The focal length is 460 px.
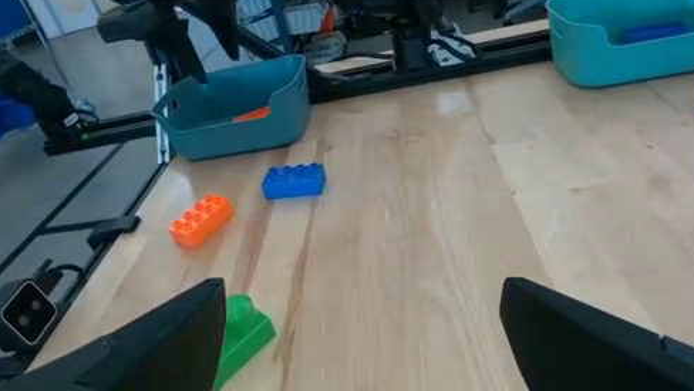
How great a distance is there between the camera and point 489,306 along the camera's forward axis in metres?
0.31

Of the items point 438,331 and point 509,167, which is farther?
point 509,167

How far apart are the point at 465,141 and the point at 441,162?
4.7 cm

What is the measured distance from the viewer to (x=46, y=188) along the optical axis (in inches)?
109.20

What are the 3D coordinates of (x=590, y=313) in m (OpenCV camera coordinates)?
(0.044, 0.022, 0.085)

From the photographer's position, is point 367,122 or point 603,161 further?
point 367,122

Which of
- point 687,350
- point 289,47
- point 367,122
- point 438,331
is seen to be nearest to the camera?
point 687,350

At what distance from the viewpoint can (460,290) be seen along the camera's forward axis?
1.084 ft

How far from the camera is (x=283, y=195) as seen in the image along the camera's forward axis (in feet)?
1.58

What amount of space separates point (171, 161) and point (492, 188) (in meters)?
0.42

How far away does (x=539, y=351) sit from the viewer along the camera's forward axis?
0.09m

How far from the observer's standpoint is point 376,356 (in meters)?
0.30

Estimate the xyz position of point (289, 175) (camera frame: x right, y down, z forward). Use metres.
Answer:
(-0.061, -0.020, 0.480)

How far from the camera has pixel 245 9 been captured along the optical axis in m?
2.59

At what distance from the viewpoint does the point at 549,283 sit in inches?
12.66

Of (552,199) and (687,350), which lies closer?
(687,350)

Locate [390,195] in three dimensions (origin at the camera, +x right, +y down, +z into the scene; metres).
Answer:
(0.041, 0.001, 0.450)

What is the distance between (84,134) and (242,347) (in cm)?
61.3

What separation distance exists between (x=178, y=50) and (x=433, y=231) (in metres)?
0.31

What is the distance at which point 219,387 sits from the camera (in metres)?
0.30

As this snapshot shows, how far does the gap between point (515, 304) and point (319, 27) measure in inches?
113.58

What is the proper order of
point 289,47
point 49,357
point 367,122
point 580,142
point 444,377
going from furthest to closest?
point 289,47 → point 367,122 → point 580,142 → point 49,357 → point 444,377

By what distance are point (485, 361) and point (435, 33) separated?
0.54 m
